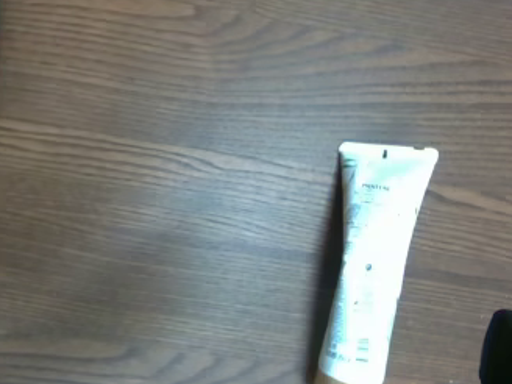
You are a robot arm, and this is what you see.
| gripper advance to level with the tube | 28.4 cm |
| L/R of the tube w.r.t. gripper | right |
